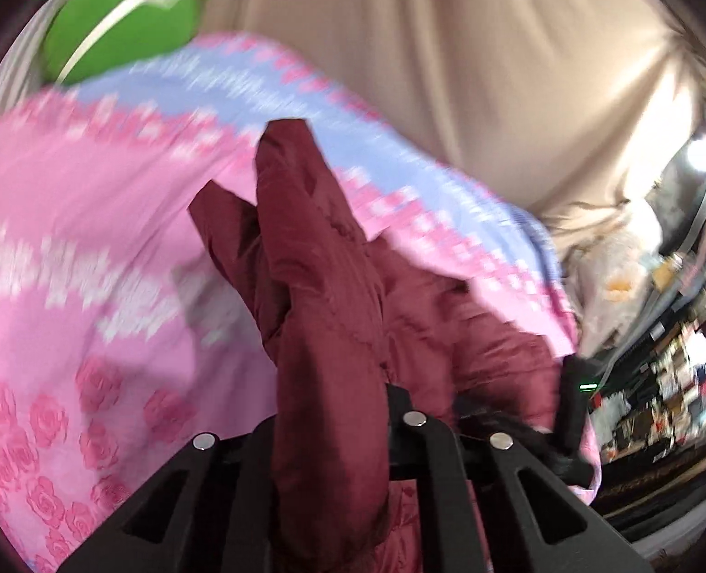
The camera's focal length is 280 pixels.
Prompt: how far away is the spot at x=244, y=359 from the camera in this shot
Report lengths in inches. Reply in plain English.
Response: The spot at x=244, y=359 lies at roughly 7.7 in from the camera.

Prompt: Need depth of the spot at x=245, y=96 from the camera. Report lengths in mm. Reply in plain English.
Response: The distance from the camera to the spot at x=245, y=96 is 413 mm.

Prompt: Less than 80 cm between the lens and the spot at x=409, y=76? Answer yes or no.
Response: Yes.

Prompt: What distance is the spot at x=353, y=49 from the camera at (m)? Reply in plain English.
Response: Looking through the camera, the spot at x=353, y=49 is about 0.448 m away.

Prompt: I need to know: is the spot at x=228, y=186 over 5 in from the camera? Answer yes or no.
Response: Yes.

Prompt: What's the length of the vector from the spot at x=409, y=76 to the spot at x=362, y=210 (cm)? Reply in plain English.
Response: The vector from the spot at x=409, y=76 to the spot at x=362, y=210 has a length of 37.7 cm.

